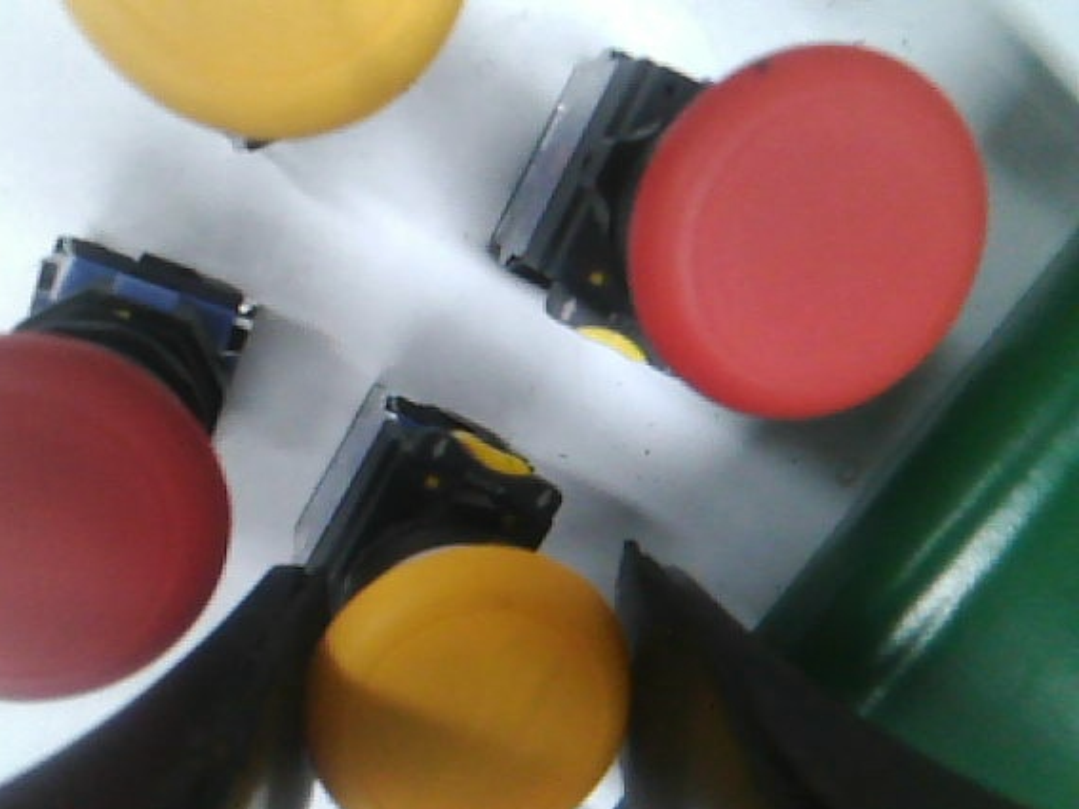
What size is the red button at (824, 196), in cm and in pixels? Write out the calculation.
Physical size ≈ 3.8 cm
Edges: (722, 401), (893, 59)
Apparent size = sqrt((893 - 722)^2 + (401 - 59)^2) = 382 px
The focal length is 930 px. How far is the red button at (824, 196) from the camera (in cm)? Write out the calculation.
Distance from the camera = focal length * physical size / apparent size = 930 * 3.8 / 382 = 9.3 cm
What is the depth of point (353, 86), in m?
0.086
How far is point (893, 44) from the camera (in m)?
0.170
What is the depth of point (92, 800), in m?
0.067
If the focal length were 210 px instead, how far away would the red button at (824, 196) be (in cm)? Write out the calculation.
Distance from the camera = focal length * physical size / apparent size = 210 * 3.8 / 382 = 2.1 cm
